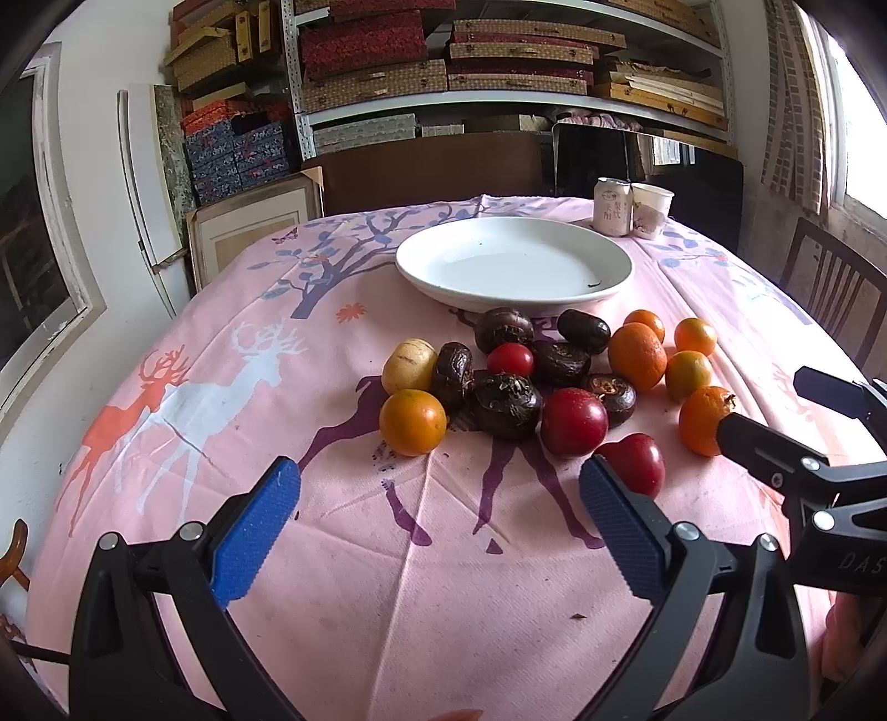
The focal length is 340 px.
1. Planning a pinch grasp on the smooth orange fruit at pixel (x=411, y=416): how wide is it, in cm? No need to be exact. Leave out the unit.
4
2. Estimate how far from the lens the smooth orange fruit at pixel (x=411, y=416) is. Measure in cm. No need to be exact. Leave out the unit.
18
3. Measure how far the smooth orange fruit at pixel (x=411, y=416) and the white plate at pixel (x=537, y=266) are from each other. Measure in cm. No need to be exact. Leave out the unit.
27
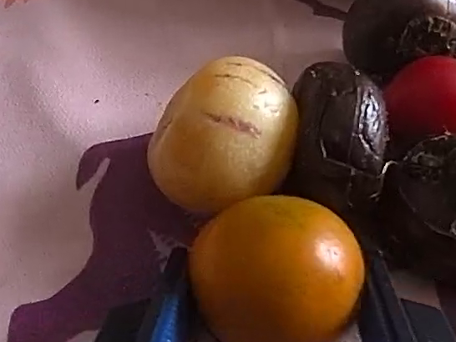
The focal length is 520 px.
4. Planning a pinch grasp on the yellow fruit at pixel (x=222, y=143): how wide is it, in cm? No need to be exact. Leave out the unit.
3
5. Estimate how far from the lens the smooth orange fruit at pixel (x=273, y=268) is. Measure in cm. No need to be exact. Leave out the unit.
10
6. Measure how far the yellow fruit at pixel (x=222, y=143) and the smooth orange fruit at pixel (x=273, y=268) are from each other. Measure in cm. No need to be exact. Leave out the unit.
3
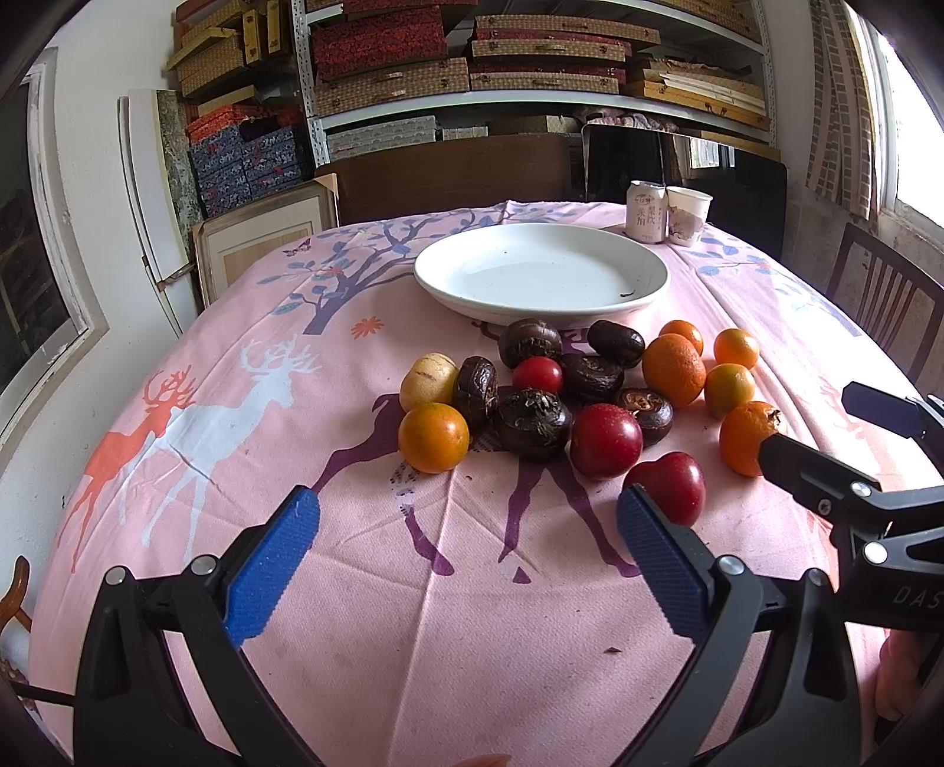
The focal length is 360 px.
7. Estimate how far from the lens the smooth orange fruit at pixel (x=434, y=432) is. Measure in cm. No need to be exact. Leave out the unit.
18
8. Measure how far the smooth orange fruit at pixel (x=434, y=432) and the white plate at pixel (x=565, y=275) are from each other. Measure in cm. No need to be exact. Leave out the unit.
26
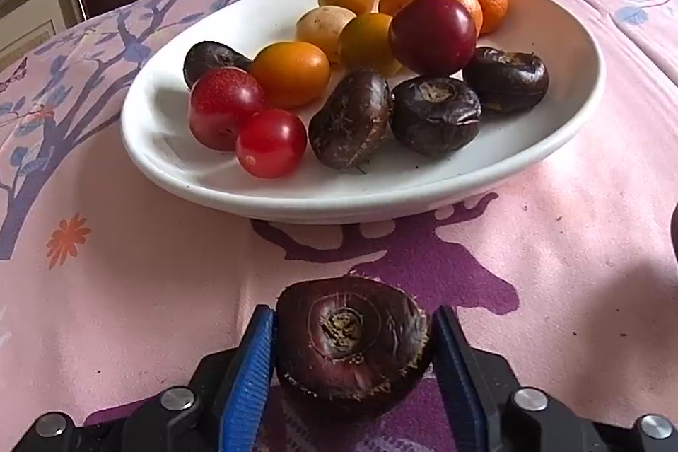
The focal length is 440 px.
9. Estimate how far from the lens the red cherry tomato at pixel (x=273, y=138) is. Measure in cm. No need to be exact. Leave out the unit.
17
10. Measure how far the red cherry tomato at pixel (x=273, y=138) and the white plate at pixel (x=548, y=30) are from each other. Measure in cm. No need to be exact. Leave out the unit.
17
